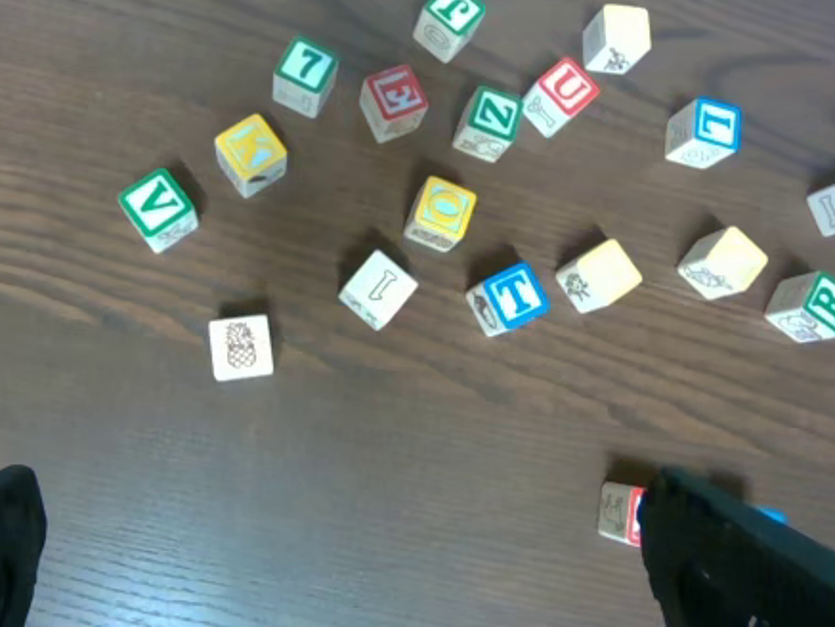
Looking at this frame, should the TCP go left to align with the block at x=155, y=205?
Yes.
Which direction, left or right, aligns the end effector with the cube at x=721, y=266?
The cube at x=721, y=266? right.
So how far away from us is the cube at x=721, y=266 in this picture? I need it in cm.
I'd say 37 centimetres.
the depth at the block at x=155, y=205? I need it in cm.
Roughly 33 centimetres.
